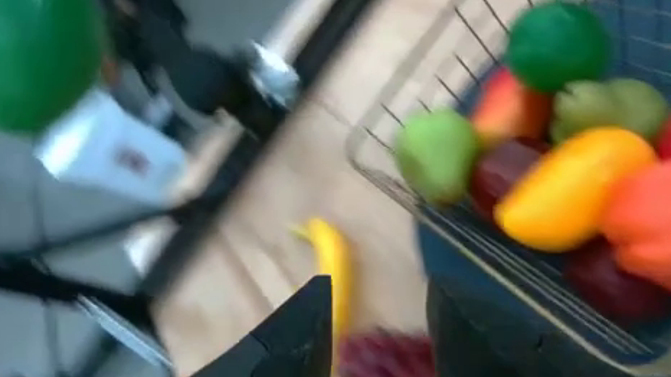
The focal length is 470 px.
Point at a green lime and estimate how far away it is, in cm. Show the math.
Pixel: (559, 46)
Opposite edges: (544, 3), (568, 83)
Size in pixels = √((568 − 544)² + (83 − 3)²) = 84 px
Physical size ≈ 6.1 cm
Depth = focal length × physical size ÷ size in pixels = 470 × 6.1 ÷ 84 = 34.1 cm
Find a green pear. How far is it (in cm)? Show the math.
Pixel: (438, 144)
Opposite edges: (420, 192), (449, 110)
Size in pixels = √((449 − 420)² + (192 − 110)²) = 87 px
Physical size ≈ 7.5 cm
Depth = focal length × physical size ÷ size in pixels = 470 × 7.5 ÷ 87 = 40.5 cm
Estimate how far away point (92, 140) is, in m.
2.155
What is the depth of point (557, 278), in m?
0.377
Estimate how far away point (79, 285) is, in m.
0.659
